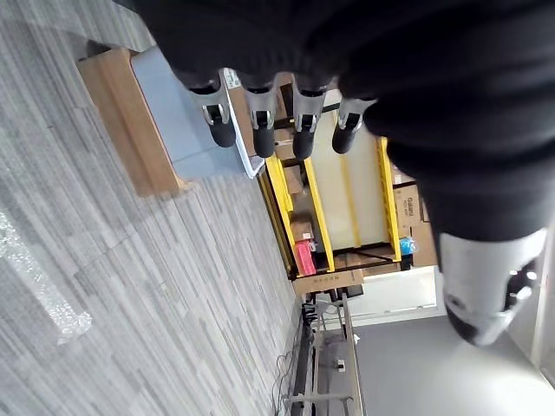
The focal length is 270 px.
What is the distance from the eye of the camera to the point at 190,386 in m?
1.041

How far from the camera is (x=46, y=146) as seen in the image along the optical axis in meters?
0.684

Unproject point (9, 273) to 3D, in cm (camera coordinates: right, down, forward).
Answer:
(-56.8, 10.2, 54.9)

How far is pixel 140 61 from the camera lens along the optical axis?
0.825m

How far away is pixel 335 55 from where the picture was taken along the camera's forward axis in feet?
0.203

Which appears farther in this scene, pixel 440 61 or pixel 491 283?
pixel 491 283

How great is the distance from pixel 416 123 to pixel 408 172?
17mm

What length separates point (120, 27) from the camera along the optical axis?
3.549ft

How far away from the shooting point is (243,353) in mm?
1560

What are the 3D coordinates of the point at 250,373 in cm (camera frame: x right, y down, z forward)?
(-19.8, 89.0, 160.1)

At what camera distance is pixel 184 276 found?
1.149 metres

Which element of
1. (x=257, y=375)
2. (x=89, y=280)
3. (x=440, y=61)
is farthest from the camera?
(x=257, y=375)

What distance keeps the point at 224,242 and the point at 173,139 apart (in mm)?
794

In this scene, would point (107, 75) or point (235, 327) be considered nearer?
point (107, 75)

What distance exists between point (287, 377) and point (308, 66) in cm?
261.1

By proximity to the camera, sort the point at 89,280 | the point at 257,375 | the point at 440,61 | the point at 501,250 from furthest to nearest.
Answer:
the point at 257,375 > the point at 89,280 > the point at 501,250 > the point at 440,61

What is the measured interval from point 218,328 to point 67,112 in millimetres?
1071

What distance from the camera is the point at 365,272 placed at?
284.8 cm

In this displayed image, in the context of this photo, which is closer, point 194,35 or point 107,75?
point 194,35

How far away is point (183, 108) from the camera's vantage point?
0.867 m

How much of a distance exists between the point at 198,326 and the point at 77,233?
0.646m

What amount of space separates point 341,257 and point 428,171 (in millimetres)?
3023

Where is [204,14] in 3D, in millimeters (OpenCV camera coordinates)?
(-20, -52, 67)
